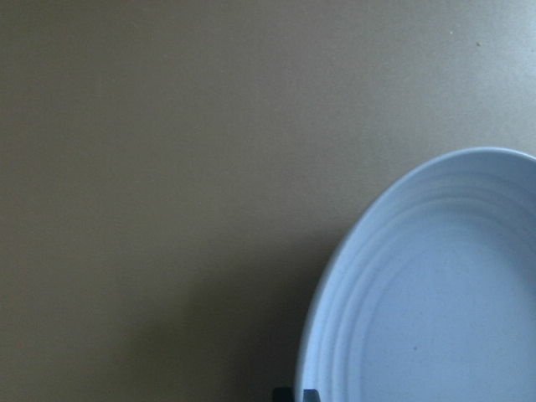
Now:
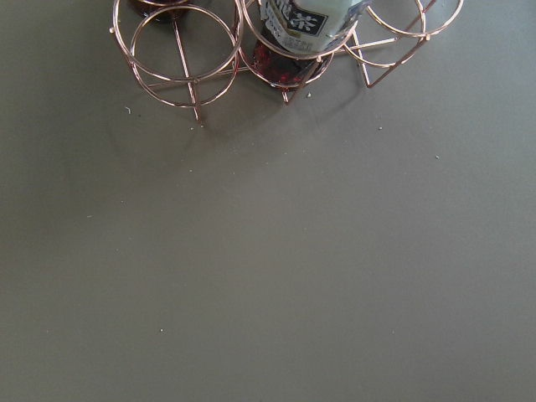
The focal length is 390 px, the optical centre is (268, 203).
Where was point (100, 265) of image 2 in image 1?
out of view
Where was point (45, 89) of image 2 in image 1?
out of view
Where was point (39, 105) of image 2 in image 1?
out of view
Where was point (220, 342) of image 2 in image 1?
out of view
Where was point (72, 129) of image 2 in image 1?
out of view
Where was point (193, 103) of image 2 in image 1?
out of view
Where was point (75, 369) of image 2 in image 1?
out of view
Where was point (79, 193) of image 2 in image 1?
out of view
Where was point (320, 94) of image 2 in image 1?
out of view
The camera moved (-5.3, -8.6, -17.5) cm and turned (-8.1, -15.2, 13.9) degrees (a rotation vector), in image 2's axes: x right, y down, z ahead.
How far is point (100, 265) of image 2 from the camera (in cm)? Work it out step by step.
Same point in image 1: out of view, so can't triangulate
Depth by eye: about 35.9 cm
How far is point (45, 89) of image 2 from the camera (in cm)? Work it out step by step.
Same point in image 1: out of view, so can't triangulate
Depth by eye: about 35.9 cm
